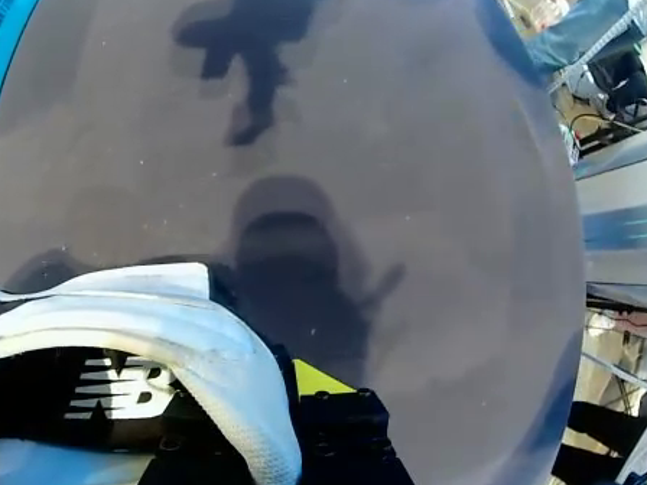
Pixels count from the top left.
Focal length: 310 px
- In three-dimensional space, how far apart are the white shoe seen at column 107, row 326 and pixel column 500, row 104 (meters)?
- 0.334m
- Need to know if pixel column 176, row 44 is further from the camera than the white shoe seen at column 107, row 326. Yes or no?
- Yes
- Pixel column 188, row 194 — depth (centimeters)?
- 19.9cm
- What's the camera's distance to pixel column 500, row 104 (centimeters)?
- 24.3cm
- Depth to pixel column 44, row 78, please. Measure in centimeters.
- 18.2cm
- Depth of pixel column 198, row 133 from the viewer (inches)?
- 8.0in
